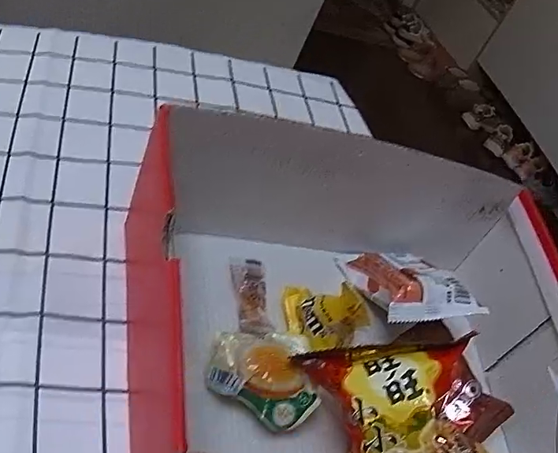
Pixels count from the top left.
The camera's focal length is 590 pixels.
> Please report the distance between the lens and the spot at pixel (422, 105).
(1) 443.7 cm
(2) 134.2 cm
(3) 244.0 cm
3
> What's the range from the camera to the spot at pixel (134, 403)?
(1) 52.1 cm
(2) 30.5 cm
2
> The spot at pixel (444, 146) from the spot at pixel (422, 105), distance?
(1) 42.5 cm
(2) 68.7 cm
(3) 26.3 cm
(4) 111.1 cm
3
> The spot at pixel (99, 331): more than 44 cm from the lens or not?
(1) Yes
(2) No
2
